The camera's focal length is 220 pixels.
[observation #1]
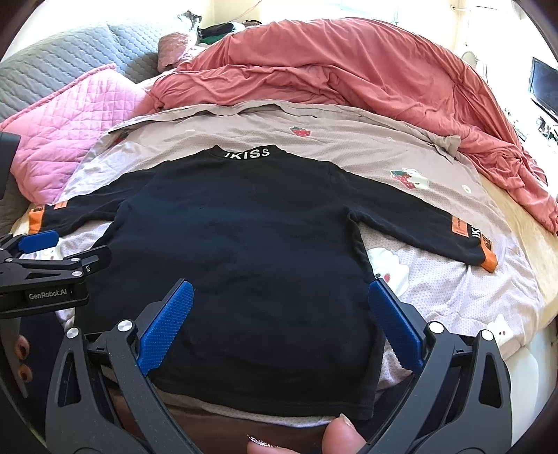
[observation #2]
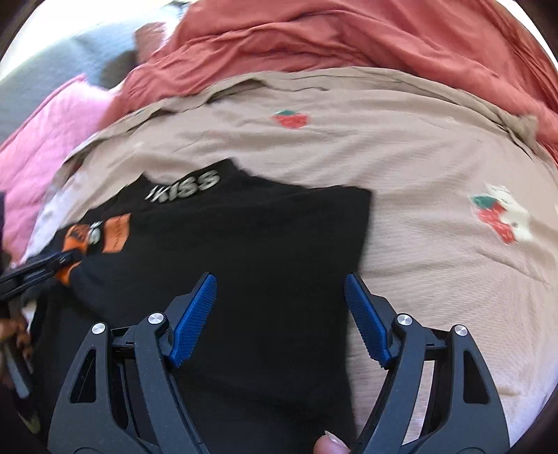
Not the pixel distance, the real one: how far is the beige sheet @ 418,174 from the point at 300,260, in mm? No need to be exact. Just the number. 159
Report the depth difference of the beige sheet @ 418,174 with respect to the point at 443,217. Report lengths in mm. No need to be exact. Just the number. 33
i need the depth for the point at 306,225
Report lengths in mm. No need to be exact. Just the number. 168
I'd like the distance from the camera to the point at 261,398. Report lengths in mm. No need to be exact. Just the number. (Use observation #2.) 97
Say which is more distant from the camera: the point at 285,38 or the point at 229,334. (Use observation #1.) point at 285,38
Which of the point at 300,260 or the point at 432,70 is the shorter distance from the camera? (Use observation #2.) point at 300,260
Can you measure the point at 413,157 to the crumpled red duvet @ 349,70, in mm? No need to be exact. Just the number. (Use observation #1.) 375
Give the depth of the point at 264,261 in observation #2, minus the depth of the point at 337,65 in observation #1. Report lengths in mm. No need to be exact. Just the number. -408
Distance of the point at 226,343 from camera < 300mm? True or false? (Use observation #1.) True
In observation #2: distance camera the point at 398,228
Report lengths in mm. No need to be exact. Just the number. 163
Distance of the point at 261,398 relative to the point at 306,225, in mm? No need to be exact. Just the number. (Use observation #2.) 129
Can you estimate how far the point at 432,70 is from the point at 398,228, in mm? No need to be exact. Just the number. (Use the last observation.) 377
